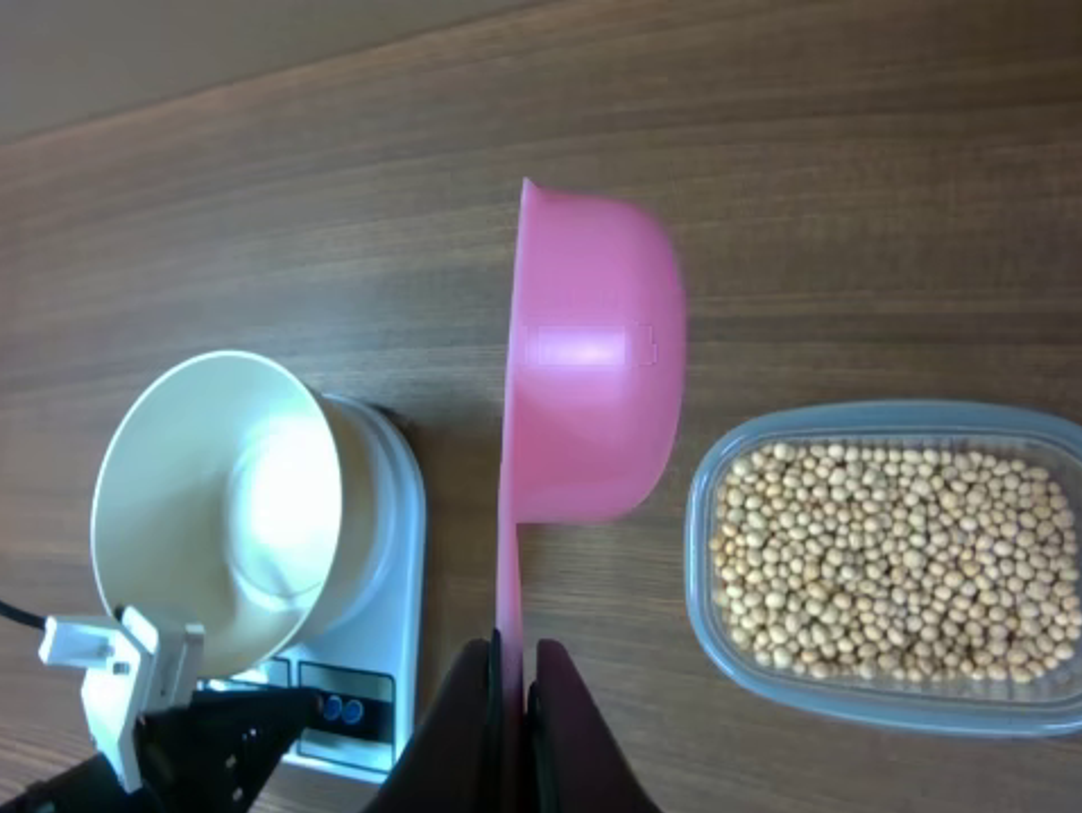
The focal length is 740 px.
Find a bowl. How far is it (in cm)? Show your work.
Location: (1062, 703)
Opposite edges: (924, 401), (924, 730)
Apparent span = 730 − 401 = 329 px
True span ≈ 12.2 cm
Depth = focal length × true span / apparent span = 740 × 12.2 / 329 = 27.4 cm
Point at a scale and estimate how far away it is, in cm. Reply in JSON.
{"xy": [354, 660], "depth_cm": 41.7}
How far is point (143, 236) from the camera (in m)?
0.587
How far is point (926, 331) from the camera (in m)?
0.355
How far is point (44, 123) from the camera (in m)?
0.655
